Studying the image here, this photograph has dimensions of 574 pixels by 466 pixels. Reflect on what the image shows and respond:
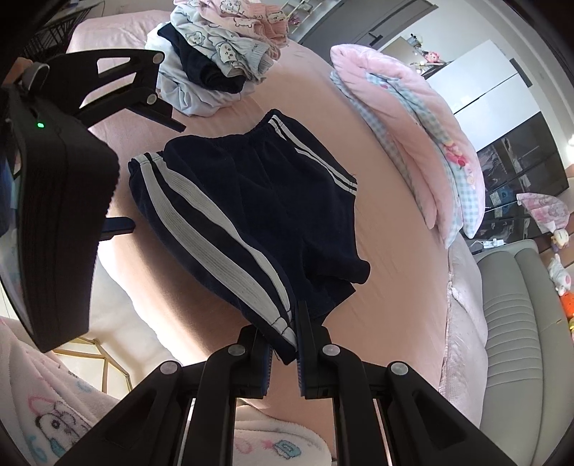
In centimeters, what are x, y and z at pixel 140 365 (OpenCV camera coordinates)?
(-37.4, 29.7, 41.4)

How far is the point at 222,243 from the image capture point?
100 mm

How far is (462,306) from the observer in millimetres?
629

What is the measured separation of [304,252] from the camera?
9.22 inches

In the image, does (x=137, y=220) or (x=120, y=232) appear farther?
(x=137, y=220)

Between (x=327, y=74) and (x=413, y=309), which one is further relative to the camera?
(x=327, y=74)

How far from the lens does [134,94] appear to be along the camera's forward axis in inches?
3.15

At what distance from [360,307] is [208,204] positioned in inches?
10.29

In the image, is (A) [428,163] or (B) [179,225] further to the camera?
(A) [428,163]

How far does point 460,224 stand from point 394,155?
0.38m

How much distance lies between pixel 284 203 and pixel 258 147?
0.09 metres

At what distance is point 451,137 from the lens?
56.6 cm

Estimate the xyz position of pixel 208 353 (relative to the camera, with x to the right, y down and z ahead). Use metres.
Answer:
(-0.068, 0.091, 0.169)

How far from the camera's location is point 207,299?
0.600 feet

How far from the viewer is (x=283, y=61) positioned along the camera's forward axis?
59.1 centimetres

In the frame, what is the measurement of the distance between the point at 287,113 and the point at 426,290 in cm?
54.7

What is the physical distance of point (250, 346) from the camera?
0.259ft
